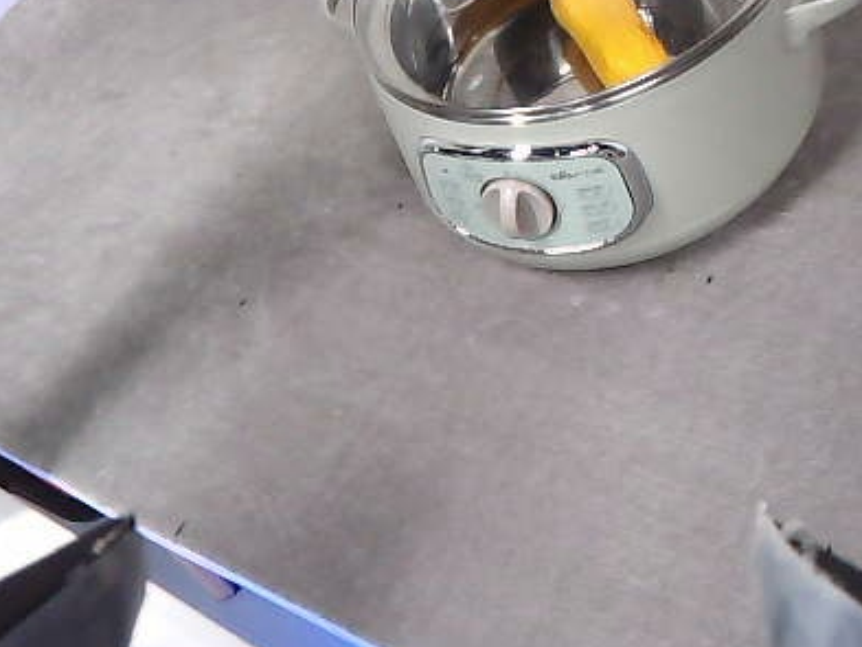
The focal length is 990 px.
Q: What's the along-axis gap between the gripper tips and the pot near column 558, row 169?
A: about 35.2 cm
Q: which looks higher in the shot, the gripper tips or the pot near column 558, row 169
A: the pot near column 558, row 169
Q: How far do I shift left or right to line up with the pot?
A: right by 4.5 cm
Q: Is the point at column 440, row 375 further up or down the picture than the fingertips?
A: up
